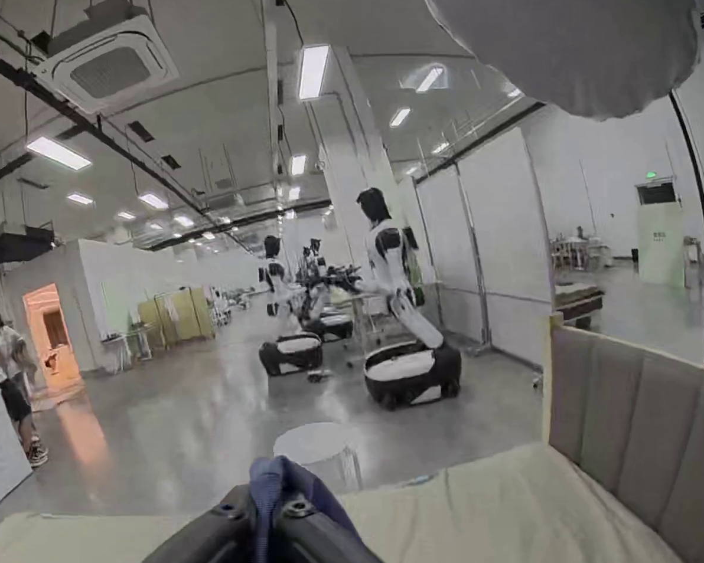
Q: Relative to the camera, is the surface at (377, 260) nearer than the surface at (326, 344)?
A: yes
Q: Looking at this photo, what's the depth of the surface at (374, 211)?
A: 2.40 metres
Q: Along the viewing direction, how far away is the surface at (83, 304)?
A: 5.28 metres
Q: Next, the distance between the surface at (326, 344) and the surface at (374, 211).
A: 2.78 metres
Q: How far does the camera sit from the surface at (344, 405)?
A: 2.53 metres
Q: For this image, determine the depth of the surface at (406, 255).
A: 2.31 metres
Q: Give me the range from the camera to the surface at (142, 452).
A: 2.05 metres
